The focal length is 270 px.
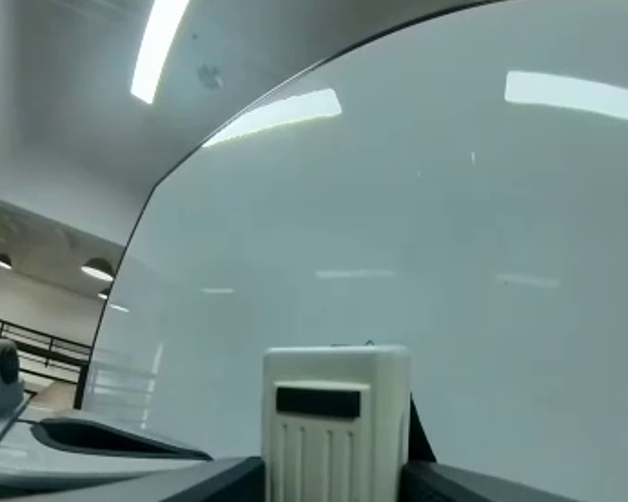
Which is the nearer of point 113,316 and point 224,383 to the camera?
point 224,383

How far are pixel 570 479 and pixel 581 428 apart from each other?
2.6 centimetres

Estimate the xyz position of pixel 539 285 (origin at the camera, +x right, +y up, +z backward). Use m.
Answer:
(0.126, -0.012, -0.126)

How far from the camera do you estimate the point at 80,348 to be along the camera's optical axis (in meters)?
4.700

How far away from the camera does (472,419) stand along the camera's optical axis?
11.1cm

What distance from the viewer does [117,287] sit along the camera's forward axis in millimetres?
672

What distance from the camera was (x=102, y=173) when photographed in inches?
102.63

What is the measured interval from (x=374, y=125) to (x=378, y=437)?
0.298 meters

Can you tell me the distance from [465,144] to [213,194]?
394 mm

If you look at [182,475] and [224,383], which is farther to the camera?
[224,383]

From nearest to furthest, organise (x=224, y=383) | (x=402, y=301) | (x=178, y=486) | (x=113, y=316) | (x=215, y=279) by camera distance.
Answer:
(x=178, y=486) < (x=402, y=301) < (x=224, y=383) < (x=215, y=279) < (x=113, y=316)

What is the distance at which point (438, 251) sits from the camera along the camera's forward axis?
17.6 cm

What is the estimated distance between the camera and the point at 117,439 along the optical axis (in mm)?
103

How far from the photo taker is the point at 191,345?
305mm

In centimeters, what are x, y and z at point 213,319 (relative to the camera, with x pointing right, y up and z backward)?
(-11.6, -7.4, -29.7)

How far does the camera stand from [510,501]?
3.6cm

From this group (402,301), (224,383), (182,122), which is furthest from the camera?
(182,122)

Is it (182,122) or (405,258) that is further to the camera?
(182,122)

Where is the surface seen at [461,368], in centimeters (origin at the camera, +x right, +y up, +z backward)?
(8.3, -6.2, -12.9)

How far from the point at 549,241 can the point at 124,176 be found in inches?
135.34

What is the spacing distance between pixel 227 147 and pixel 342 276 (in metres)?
0.453

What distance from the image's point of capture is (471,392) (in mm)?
120

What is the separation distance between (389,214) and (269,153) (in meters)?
0.259
